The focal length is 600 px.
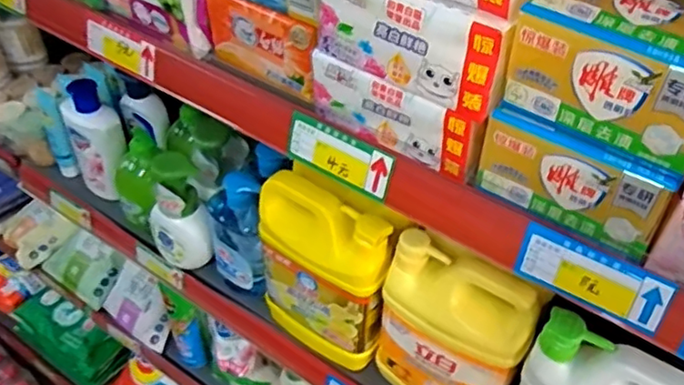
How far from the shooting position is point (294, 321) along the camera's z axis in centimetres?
69.5

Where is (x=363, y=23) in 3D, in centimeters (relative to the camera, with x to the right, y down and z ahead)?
(1.3, -10.0, 34.9)

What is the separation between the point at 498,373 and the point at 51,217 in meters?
1.00

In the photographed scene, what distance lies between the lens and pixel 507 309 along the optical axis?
1.670ft

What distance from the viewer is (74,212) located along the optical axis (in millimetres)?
875

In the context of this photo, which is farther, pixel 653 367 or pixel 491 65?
pixel 653 367

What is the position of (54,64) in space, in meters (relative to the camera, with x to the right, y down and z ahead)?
(-0.451, -0.204, 0.980)

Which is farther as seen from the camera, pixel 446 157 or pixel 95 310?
pixel 95 310

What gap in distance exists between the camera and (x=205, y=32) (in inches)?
18.54

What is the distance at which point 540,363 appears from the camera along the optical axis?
1.635ft

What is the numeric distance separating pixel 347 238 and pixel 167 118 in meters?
0.41

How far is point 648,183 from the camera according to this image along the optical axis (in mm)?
304

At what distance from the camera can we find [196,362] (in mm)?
1071

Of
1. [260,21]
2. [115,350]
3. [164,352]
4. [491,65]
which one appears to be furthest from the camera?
[115,350]

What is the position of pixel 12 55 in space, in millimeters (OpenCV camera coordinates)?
(-490, -206, 933)

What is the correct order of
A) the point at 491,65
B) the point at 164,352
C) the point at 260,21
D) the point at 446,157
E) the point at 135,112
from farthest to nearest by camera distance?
the point at 164,352 > the point at 135,112 > the point at 260,21 > the point at 446,157 > the point at 491,65

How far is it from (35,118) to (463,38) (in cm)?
74.3

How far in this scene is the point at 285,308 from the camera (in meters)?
0.68

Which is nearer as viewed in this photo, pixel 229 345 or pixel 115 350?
pixel 229 345

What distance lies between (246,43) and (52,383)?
1306mm

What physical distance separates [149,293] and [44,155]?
313mm

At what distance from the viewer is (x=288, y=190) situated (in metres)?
0.60

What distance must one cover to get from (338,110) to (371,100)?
3.5 centimetres
